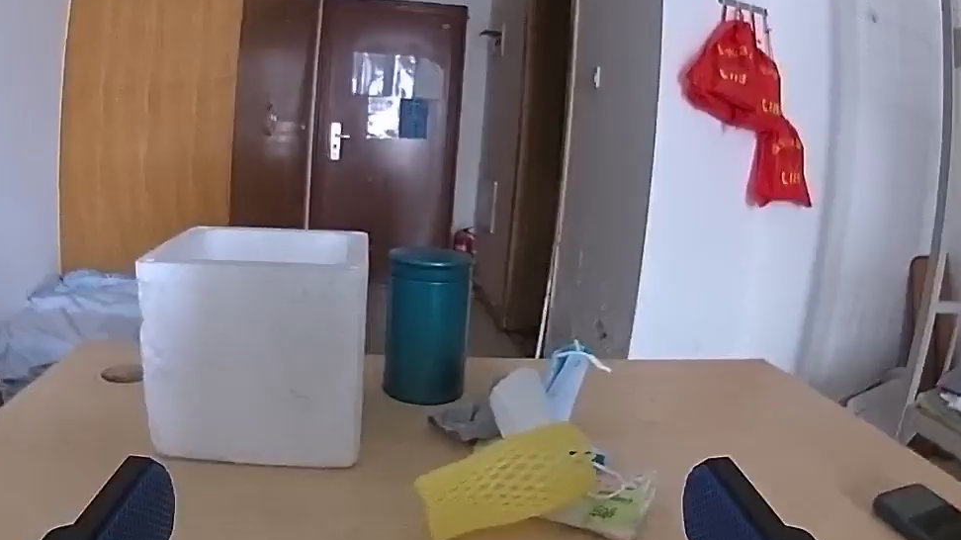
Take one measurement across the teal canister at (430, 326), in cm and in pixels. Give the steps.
Real span ≈ 8.1 cm
Opposite edges: (386, 324), (468, 329)
Span in the image = √((468 − 386)² + (329 − 324)²) = 82 px
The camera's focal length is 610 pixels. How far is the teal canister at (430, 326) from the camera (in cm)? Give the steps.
Depth = focal length × real span ÷ span in the image = 610 × 8.1 ÷ 82 = 60.3 cm
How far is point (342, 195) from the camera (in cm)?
426.8
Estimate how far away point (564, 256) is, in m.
2.535
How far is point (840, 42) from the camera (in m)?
1.713
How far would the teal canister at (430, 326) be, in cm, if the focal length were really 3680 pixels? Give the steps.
Depth = focal length × real span ÷ span in the image = 3680 × 8.1 ÷ 82 = 363.5 cm
